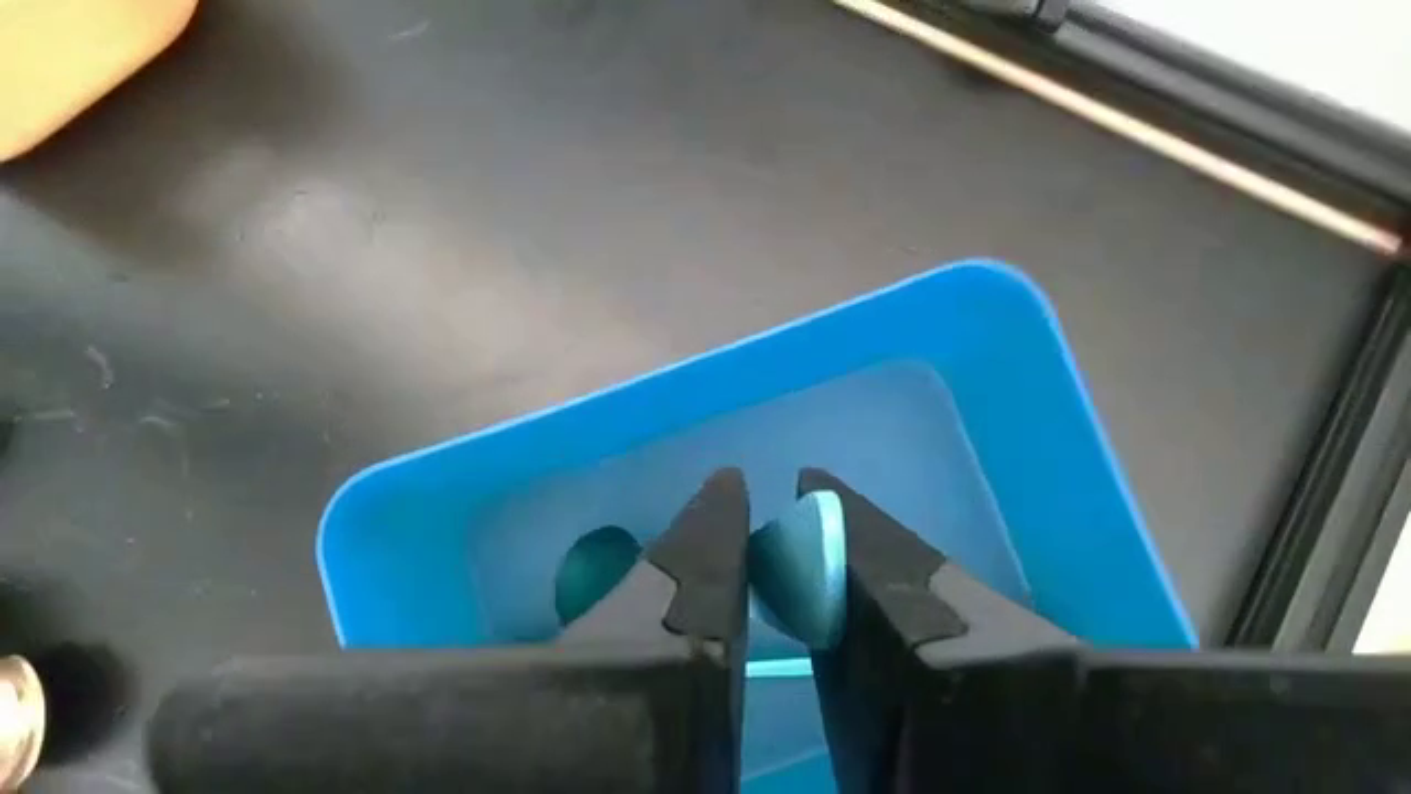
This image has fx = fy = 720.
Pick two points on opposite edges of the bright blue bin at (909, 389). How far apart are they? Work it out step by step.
Actual size ≈ 17.2 cm
Edge pixels: (406, 454), (1112, 454)
Size in the image = 1112 - 406 = 706 px
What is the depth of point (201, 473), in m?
0.253
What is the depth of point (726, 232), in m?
0.259
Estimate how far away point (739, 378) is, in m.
0.214
